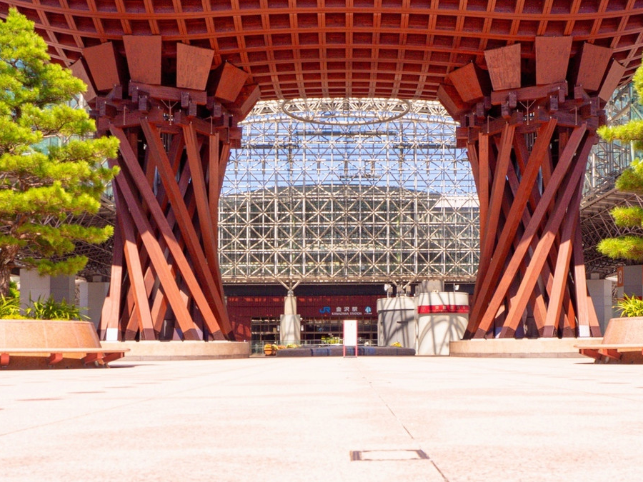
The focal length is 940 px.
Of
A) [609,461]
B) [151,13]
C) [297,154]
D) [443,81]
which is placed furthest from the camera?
[297,154]

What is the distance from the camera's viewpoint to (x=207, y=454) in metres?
4.58

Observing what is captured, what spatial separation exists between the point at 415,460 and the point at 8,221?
1823cm

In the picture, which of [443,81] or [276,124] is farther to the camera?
[276,124]

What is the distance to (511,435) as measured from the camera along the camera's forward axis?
5.23 meters

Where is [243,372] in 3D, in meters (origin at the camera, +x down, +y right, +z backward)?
(2.49, -1.47, -18.07)

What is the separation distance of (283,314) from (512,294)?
43.9 metres

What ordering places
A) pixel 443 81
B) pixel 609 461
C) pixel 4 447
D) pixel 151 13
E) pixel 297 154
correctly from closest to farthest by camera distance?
pixel 609 461, pixel 4 447, pixel 151 13, pixel 443 81, pixel 297 154

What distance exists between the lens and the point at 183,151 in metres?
33.1

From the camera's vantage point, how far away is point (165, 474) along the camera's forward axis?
12.8 ft

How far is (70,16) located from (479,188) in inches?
600

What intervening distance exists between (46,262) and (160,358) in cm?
885

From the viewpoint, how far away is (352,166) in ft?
238

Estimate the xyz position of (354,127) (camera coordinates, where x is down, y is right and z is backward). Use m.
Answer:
(-8.76, 2.56, -72.04)

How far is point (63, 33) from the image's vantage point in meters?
30.7

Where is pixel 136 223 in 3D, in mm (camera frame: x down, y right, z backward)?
(-570, -6050, -30909)

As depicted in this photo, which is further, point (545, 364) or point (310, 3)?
point (310, 3)

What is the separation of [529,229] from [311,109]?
121 ft

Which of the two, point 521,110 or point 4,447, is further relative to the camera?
point 521,110

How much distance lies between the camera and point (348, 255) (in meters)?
72.0

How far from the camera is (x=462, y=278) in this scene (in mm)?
71975

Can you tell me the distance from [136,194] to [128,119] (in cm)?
265

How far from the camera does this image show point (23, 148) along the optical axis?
67.1 feet
